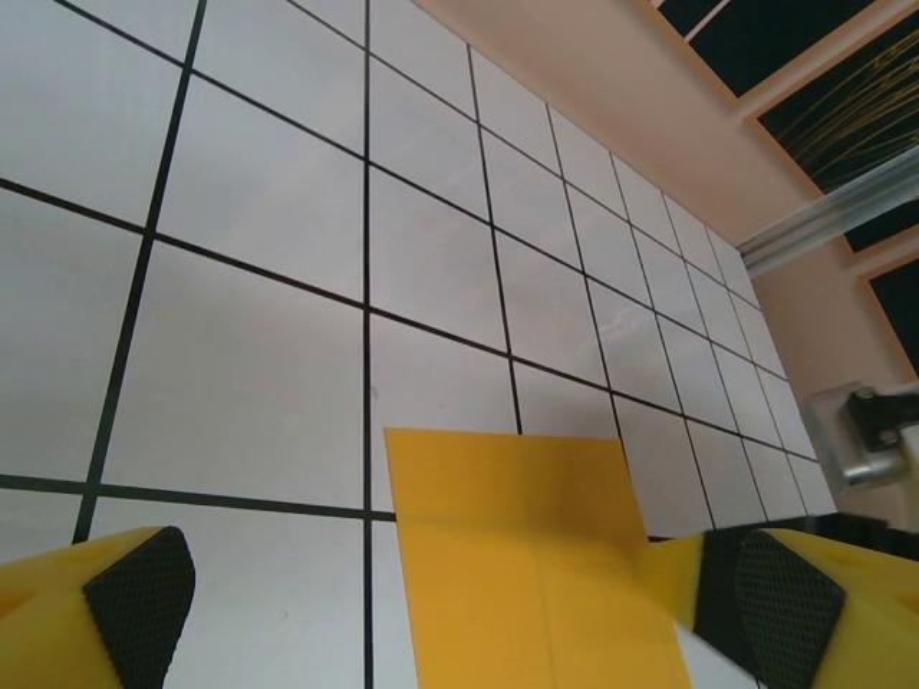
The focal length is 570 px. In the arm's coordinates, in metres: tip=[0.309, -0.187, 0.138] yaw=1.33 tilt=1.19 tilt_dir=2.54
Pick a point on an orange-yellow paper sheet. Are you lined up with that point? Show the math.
Orange-yellow paper sheet: pixel (521, 531)
Where the gripper would land if it went straight down: (188, 633)
Gap right in the image ~ 0.150 m
Gap up in the image ~ 0.060 m
Image right, in the arm's axes = (cos(yaw), sin(yaw)) = (cos(1.33), sin(1.33)) = (0.238, 0.971)
Image up, in the arm's axes = (-sin(yaw), cos(yaw)) = (-0.971, 0.238)
Move = gap right * image right + gap up * image up = 0.150 * (0.238, 0.971) + 0.060 * (-0.971, 0.238) = (-0.023, 0.160) m
Target = tip + move = (0.309, -0.187) + (-0.023, 0.160) = (0.286, -0.027) m
Distance to move = sqrt((-0.023)**2 + 0.160**2) = 0.162 m
Lined up (within 0.02 m)? 0.162 >= 0.02, so no
